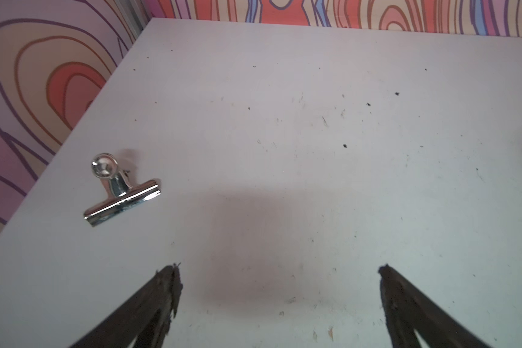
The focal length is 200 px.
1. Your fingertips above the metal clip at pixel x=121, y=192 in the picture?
no
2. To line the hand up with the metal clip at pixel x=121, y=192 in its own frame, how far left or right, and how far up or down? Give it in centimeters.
left: 14.7 centimeters, then down: 2.4 centimeters
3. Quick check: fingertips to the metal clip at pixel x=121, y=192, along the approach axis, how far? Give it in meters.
approximately 0.101 meters
